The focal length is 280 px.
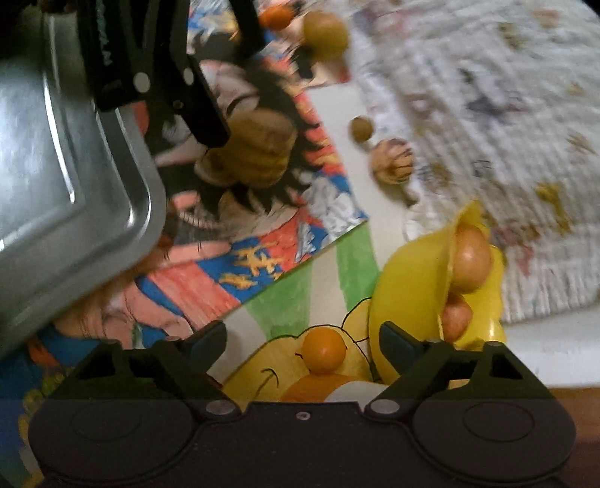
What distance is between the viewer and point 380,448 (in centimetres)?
4.3

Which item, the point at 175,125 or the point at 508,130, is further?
the point at 508,130

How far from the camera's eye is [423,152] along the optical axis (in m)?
0.302

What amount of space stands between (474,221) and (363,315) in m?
0.149

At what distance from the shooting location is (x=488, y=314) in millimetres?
289

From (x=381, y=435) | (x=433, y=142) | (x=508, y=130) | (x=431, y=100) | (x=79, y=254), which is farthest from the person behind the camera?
(x=433, y=142)

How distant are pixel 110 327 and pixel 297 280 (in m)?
0.138

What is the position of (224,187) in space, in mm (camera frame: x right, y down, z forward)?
(-56, -51, 191)

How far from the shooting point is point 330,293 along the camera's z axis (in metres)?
0.241

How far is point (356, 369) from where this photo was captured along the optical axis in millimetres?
252

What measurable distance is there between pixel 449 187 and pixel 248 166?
0.247 metres

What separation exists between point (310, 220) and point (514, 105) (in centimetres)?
24.2

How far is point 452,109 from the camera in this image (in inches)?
9.50

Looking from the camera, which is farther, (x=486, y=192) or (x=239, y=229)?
(x=486, y=192)

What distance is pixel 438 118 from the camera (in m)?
0.259

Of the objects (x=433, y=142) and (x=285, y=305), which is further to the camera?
(x=433, y=142)

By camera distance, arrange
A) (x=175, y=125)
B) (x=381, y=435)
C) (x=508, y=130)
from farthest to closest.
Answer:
1. (x=508, y=130)
2. (x=175, y=125)
3. (x=381, y=435)

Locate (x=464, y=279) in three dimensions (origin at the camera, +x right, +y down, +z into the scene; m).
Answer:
(0.143, 0.019, 0.220)

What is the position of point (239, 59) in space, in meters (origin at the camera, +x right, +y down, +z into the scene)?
(-0.058, -0.181, 0.205)

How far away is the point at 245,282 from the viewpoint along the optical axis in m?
0.182

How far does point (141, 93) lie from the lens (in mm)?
63

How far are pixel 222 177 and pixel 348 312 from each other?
6.33 inches

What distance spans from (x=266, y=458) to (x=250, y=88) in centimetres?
25.1
